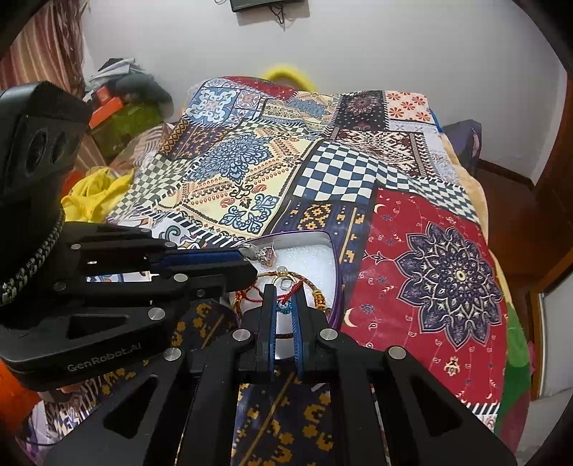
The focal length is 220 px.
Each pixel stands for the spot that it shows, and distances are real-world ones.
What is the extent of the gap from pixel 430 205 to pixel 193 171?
324mm

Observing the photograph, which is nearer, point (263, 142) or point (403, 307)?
point (403, 307)

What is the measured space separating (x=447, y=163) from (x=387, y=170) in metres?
0.187

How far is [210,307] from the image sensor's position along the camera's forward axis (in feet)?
0.583

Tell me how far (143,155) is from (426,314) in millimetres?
1098

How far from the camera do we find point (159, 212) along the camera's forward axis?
255 mm

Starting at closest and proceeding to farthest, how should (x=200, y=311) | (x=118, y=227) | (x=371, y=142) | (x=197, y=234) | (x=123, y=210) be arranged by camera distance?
(x=118, y=227) < (x=200, y=311) < (x=197, y=234) < (x=123, y=210) < (x=371, y=142)

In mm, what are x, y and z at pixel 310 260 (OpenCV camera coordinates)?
(24, 17, 167)

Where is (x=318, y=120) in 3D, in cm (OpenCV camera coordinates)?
(9.5, -28.2, 47.9)

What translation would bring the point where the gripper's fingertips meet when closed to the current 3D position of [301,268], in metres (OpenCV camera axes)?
(0.016, -0.013, 0.035)

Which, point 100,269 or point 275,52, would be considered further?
point 275,52

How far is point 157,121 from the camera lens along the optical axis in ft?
4.550

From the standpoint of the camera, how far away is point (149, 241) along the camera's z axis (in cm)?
12.0

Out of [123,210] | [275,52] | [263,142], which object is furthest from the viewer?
[275,52]

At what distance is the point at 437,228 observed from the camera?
0.173 metres

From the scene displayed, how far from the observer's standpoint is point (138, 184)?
422 millimetres

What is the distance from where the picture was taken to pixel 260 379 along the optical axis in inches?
2.61

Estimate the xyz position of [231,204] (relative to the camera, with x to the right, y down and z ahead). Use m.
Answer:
(-0.054, -0.037, 0.249)

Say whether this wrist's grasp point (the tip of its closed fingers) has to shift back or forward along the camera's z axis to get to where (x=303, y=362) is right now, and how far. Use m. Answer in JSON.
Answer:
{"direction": "back", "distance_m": 0.061}

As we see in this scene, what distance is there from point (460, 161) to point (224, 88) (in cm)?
116.5

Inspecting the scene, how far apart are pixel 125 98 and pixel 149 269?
1.673 meters

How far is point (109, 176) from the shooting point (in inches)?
23.11

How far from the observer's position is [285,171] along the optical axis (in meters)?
0.259

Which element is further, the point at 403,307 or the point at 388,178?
the point at 388,178

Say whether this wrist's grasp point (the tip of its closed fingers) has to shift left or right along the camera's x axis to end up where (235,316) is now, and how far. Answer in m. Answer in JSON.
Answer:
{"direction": "left", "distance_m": 0.036}

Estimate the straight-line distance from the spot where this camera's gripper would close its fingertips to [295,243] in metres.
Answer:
0.057

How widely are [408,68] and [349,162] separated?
116.6cm
